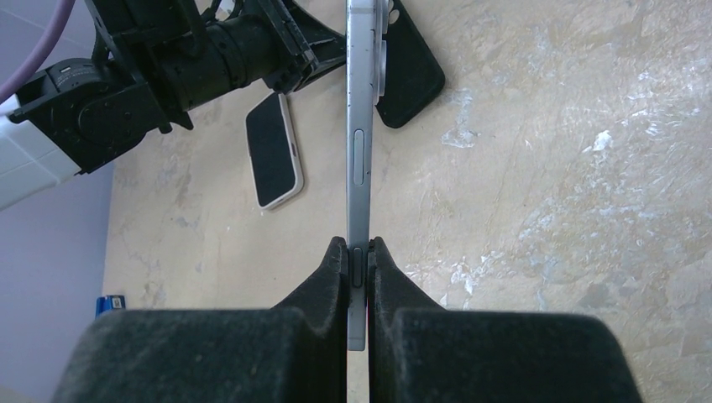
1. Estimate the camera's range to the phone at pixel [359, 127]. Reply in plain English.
Its depth is about 103 mm.
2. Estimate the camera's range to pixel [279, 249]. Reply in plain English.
Its depth is about 443 mm.
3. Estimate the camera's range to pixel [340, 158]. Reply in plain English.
Its depth is about 411 mm.
